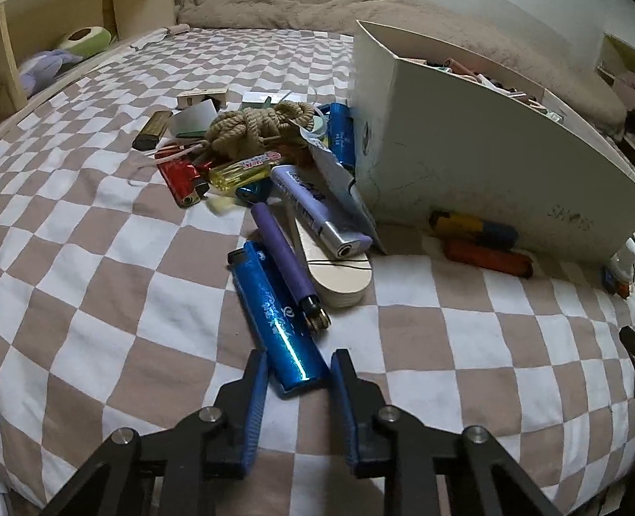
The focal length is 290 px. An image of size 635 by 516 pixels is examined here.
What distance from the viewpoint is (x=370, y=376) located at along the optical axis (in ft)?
0.401

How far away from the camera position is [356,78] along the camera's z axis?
10.07 inches

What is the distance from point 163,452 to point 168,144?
0.231 m

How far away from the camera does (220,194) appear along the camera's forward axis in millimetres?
191

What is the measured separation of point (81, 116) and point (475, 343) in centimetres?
48.3

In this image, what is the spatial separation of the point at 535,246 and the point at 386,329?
0.177 meters

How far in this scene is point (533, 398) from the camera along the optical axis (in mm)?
117

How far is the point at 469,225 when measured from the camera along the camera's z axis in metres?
0.189

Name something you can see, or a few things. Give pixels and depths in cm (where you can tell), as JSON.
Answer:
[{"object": "purple lighter", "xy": [285, 258], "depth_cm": 13.9}, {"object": "checked bedsheet", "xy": [61, 268], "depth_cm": 12.5}, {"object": "lilac lighter", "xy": [319, 210], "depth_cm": 15.7}, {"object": "wooden headboard shelf", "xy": [37, 29]}, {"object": "white shoe box", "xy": [466, 158], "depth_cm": 15.6}, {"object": "beige duvet", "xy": [300, 1]}]

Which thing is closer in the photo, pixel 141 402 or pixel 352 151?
pixel 141 402

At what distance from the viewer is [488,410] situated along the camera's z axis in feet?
0.372

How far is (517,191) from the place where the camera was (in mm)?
168

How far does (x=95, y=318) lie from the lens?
112mm

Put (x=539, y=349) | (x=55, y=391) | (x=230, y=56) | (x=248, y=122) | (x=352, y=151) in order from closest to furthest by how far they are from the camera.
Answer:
1. (x=55, y=391)
2. (x=539, y=349)
3. (x=248, y=122)
4. (x=352, y=151)
5. (x=230, y=56)

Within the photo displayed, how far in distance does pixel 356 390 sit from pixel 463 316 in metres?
0.092

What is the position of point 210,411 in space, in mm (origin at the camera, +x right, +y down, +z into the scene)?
(-31, 44, 72)

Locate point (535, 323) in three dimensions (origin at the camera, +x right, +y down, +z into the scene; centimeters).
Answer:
(14.6, 3.9, 15.2)

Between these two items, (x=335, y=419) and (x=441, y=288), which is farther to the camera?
(x=441, y=288)
